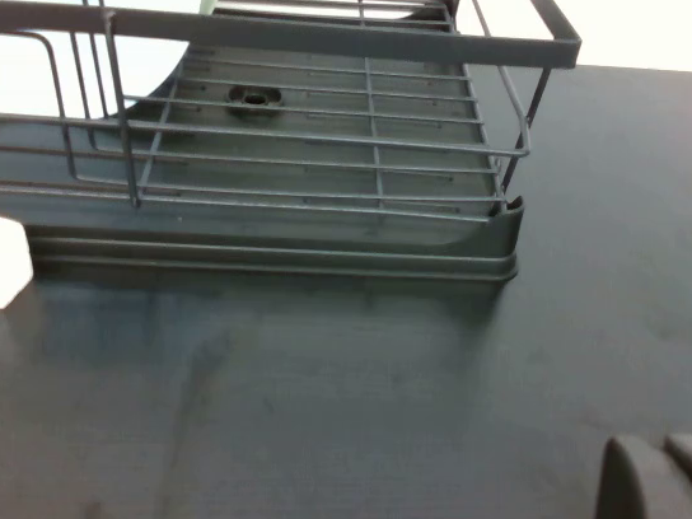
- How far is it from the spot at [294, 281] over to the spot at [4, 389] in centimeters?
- 14.1 cm.
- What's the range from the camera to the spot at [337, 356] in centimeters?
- 35.4 cm.
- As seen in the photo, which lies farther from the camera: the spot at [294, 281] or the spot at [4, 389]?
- The spot at [294, 281].
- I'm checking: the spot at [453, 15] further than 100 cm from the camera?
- No.
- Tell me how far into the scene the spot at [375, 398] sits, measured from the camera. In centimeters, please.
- 33.8 cm.
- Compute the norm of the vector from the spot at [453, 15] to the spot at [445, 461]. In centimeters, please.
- 41.2 cm.
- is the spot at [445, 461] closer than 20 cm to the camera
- No.
